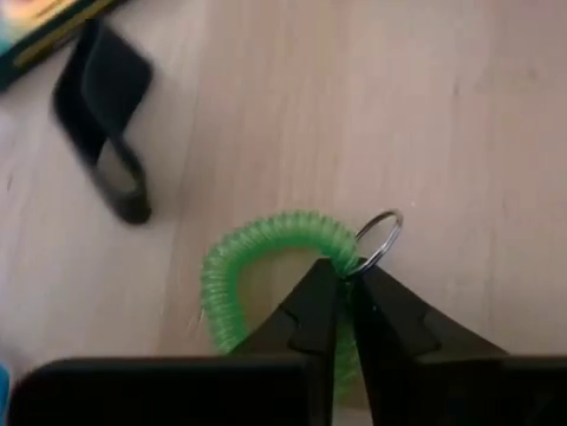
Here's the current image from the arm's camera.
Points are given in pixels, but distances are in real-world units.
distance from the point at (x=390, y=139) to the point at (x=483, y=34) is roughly 0.047m
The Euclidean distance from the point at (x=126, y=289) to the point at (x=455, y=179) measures 0.101m.
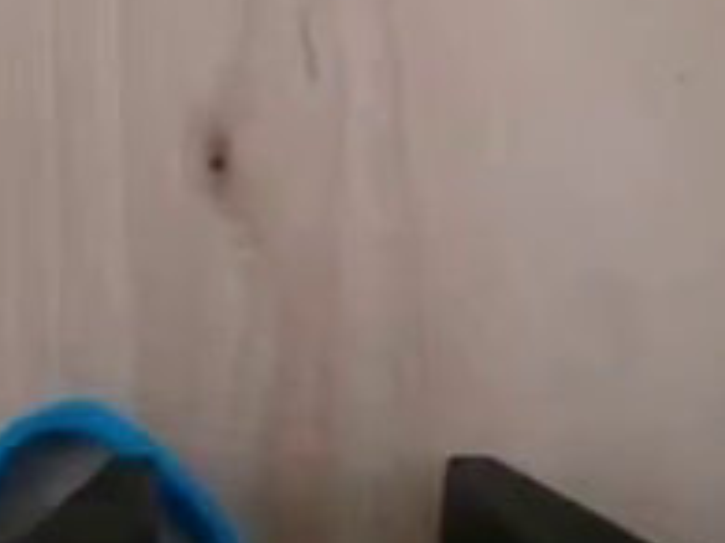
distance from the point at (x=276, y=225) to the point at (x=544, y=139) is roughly 0.026m
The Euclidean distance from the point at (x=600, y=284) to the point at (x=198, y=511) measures 0.042m.
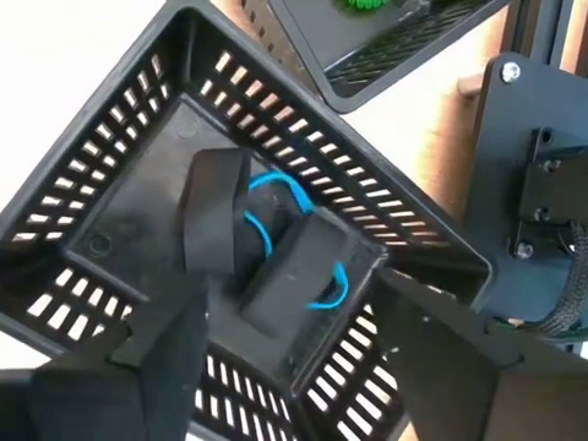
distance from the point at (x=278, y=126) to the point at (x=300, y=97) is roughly 0.024m
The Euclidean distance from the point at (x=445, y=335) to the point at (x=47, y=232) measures 0.127m.
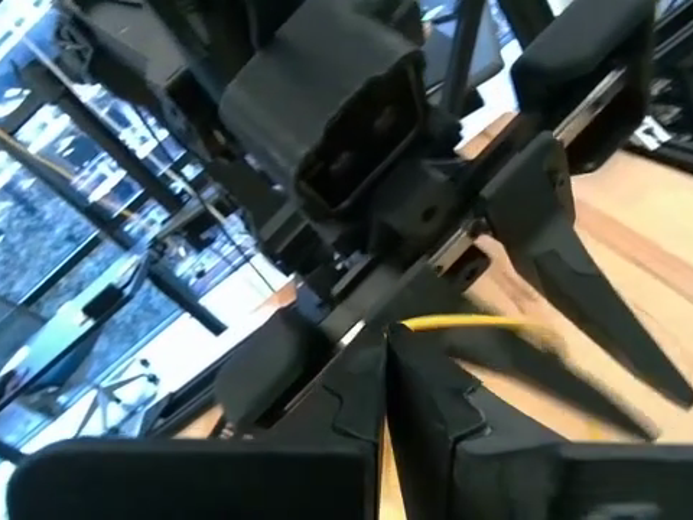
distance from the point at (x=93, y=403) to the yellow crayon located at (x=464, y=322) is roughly 3.753m
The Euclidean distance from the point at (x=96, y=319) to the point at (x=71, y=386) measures 1.948m.
